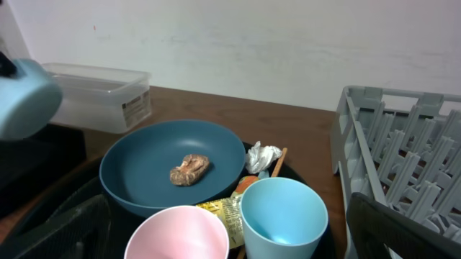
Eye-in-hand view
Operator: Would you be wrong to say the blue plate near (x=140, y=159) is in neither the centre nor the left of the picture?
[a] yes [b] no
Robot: a
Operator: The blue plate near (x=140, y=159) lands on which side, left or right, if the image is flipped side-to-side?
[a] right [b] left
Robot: a
